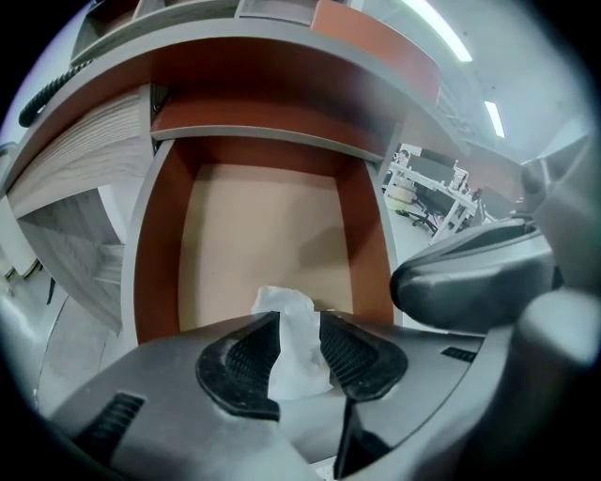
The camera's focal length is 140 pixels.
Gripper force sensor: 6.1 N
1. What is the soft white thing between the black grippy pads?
It looks like a crumpled white tissue or cloth.
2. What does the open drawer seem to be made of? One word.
Wood
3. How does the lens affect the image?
Strong fisheye distortion with dark corners.
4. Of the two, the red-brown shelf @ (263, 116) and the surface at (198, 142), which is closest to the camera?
the red-brown shelf @ (263, 116)
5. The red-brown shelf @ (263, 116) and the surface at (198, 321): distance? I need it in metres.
approx. 0.174 m
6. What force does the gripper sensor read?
6.1 N
